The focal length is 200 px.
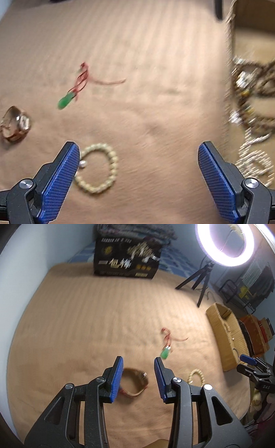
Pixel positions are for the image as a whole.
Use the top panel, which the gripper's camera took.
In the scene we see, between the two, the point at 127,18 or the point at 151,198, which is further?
the point at 127,18

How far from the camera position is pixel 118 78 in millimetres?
277

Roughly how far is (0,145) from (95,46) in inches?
9.62

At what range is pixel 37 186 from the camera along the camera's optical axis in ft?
0.239

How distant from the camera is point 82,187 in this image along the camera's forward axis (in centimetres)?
22.0

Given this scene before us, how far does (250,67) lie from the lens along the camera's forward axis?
0.226m

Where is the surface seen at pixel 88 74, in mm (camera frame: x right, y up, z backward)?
(-76, 56, -292)

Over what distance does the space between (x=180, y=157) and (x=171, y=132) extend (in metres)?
0.032

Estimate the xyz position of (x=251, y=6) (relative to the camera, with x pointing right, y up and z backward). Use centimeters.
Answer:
(17.0, 15.1, -22.1)

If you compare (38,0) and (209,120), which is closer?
(209,120)

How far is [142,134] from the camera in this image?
23.3 cm

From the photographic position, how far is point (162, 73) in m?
0.263

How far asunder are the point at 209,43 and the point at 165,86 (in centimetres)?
10.2

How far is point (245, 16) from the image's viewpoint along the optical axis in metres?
0.241

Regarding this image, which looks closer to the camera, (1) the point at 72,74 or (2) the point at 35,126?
(2) the point at 35,126

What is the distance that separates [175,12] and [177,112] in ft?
0.645

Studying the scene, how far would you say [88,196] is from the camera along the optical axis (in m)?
0.214
